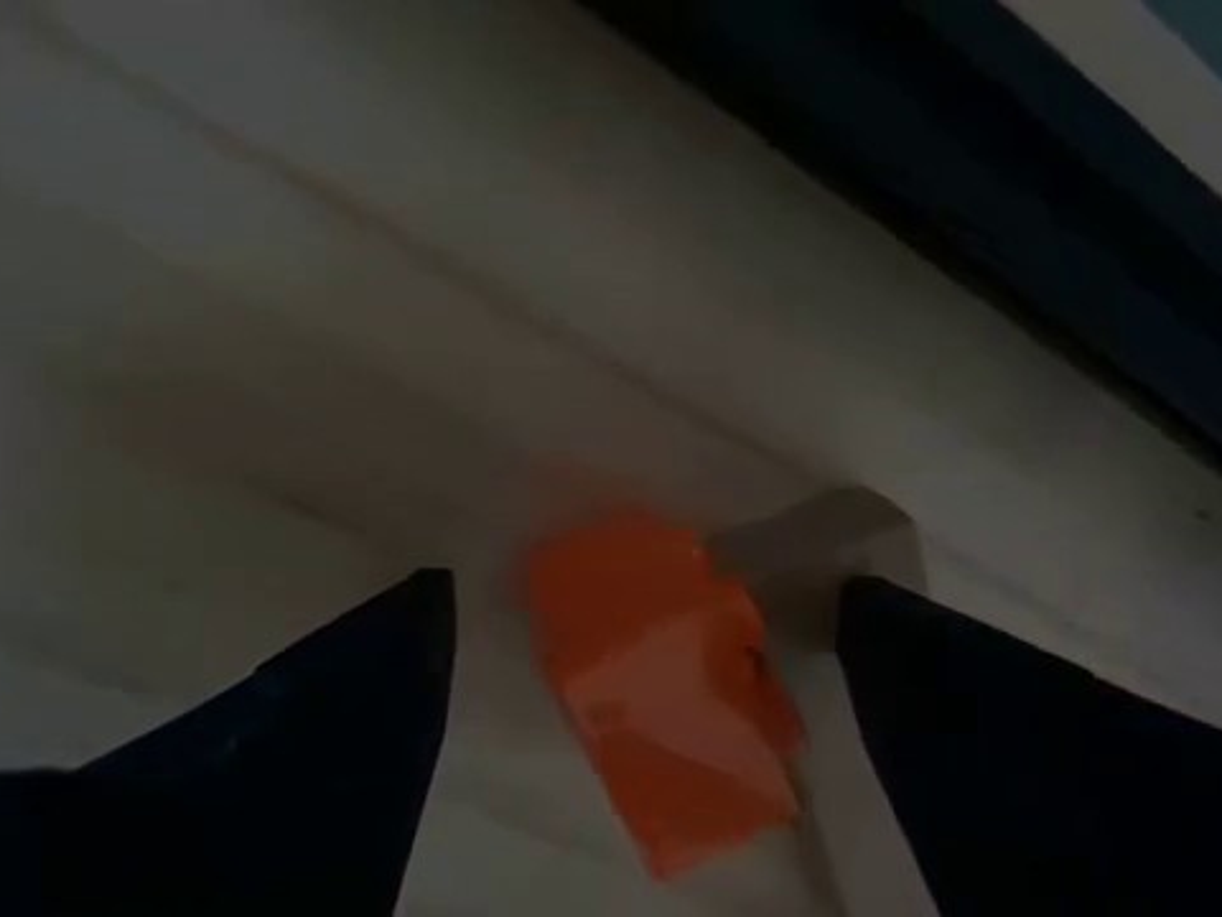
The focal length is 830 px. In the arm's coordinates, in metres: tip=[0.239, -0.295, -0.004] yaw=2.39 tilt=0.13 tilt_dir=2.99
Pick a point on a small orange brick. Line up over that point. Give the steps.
Small orange brick: pixel (663, 676)
Spot straight below the gripper: (656, 602)
Gap right in the image ≈ -0.003 m
Gap up in the image ≈ 0.002 m
Image right, in the arm's axes = (cos(yaw), sin(yaw)) = (cos(2.39), sin(2.39)) = (-0.731, 0.683)
Image up, in the arm's axes = (-sin(yaw), cos(yaw)) = (-0.683, -0.731)
Move = gap right × image right + gap up × image up = -0.003 × (-0.731, 0.683) + 0.002 × (-0.683, -0.731) = (0.001, -0.004) m
New position = tip + move = (0.239, -0.295) + (0.001, -0.004) = (0.240, -0.299) m
Length of the move = √(0.001² + (-0.004)²) = 0.004 m
Already lined up (within 0.02 m)? 0.004 < 0.02, so yes
